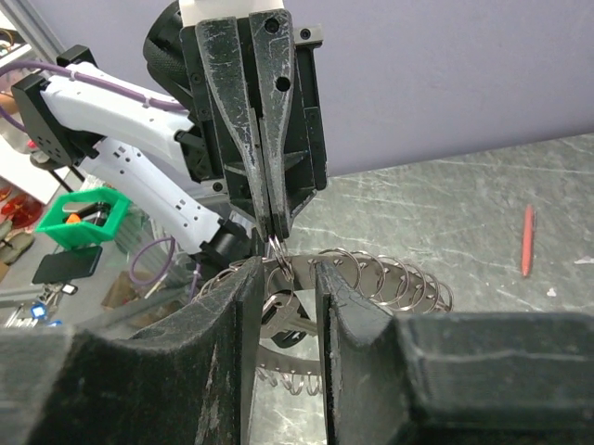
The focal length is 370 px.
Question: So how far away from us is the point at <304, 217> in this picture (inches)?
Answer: 29.2

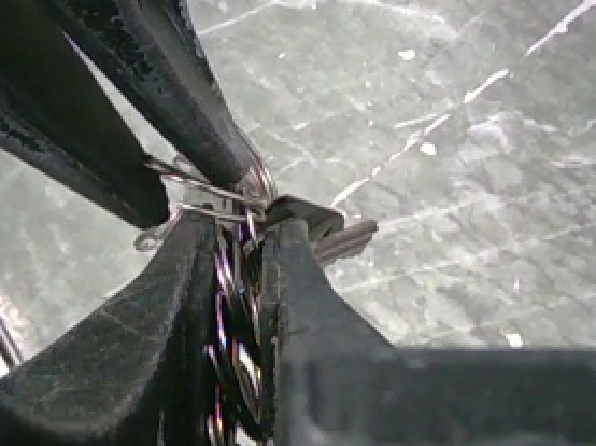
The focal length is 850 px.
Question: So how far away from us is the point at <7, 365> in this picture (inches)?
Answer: 19.4

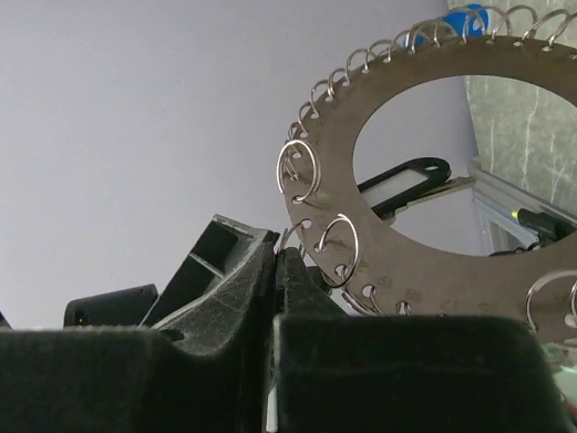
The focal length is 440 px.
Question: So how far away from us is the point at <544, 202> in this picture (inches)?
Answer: 22.8

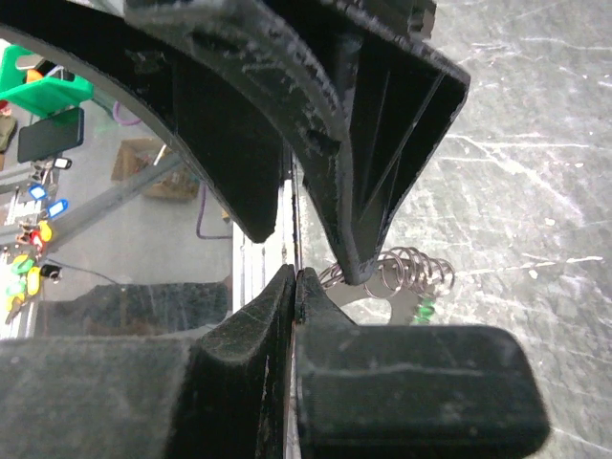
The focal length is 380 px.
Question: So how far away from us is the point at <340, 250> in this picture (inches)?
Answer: 5.0

